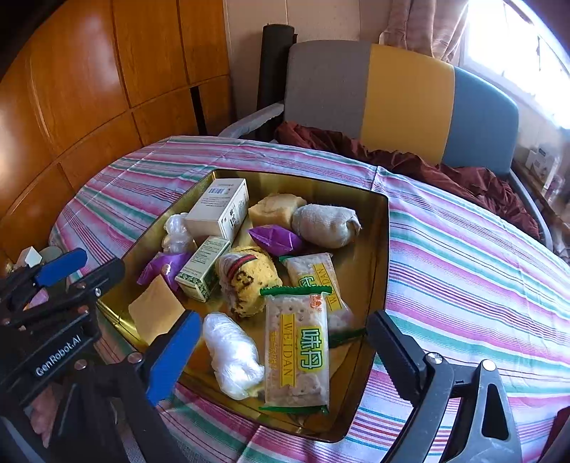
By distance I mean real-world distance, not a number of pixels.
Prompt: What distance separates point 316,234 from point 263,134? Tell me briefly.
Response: From point 316,234 to point 263,134 it is 34.8 inches.

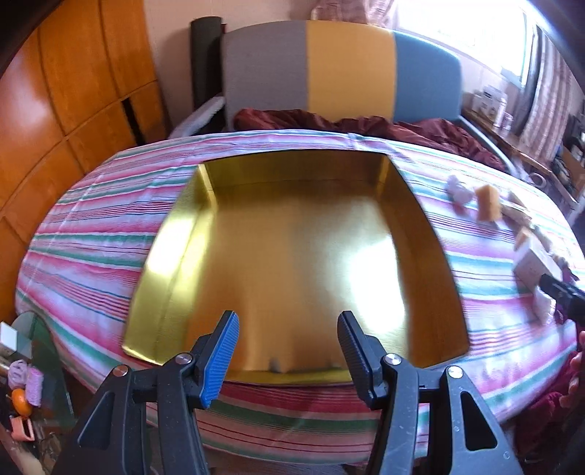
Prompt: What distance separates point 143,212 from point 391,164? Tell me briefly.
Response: From point 143,212 to point 391,164 it is 15.2 inches.

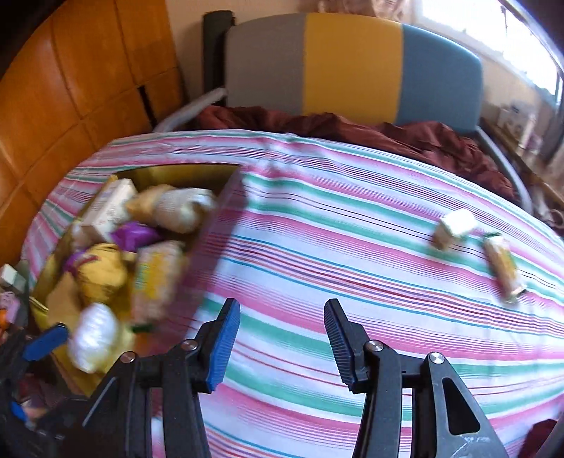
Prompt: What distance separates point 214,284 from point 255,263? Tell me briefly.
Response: From point 214,284 to point 255,263 it is 1.8 inches.

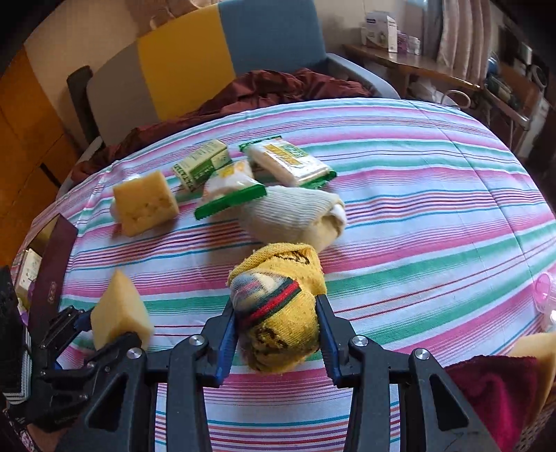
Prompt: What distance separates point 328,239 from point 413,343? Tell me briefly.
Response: From point 328,239 to point 413,343 it is 4.0 inches.

